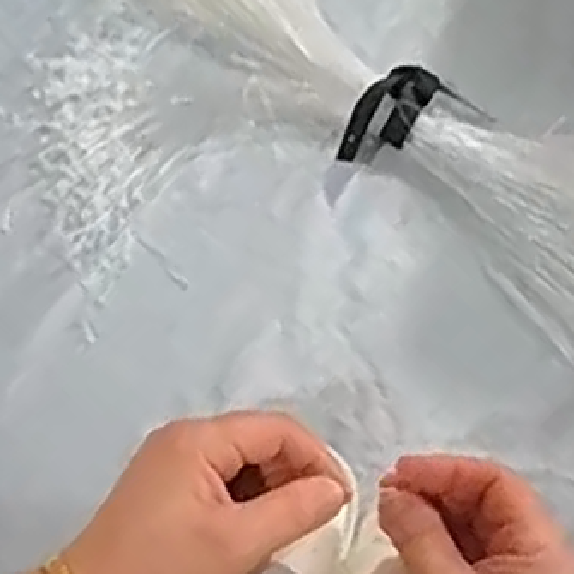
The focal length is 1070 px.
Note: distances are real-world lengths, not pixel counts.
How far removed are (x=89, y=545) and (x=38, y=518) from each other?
0.12 m

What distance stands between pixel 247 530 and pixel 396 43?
0.40 metres

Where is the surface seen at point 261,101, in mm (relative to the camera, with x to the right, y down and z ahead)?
(-15, -113, 655)

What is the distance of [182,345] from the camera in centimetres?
56.3

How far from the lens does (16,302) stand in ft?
1.89

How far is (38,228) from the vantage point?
0.60 m

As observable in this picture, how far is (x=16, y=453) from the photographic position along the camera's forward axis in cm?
53.2

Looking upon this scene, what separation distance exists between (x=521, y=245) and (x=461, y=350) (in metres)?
0.08

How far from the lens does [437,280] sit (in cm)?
60.0

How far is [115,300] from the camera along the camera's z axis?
1.894ft

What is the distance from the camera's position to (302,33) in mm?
686

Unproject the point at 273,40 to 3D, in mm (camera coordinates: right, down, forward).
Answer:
(-8, -157, 680)

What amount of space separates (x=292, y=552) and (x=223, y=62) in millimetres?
331

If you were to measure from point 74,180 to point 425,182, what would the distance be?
0.20m

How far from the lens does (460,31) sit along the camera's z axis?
0.72 meters

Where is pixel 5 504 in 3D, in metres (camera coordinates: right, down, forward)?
(-0.136, 0.105, 0.521)

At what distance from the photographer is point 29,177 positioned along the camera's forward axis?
61.5cm
